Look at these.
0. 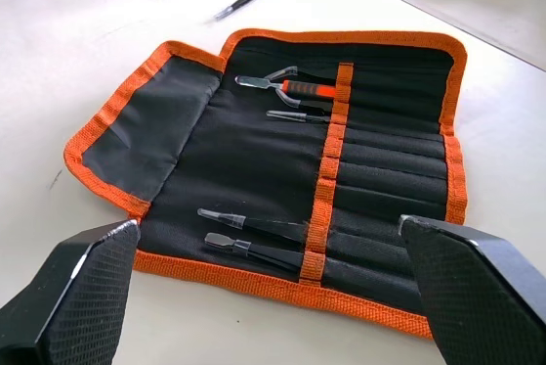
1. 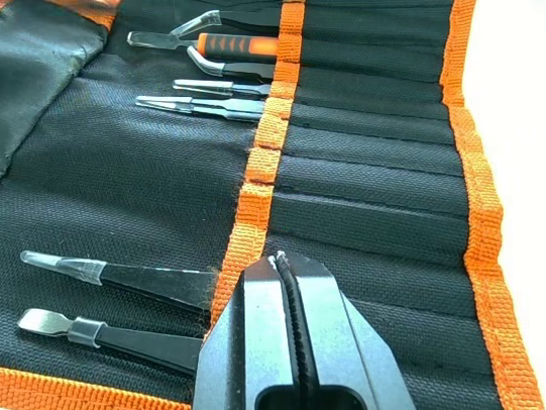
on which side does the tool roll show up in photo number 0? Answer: left
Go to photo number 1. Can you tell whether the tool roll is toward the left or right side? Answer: right
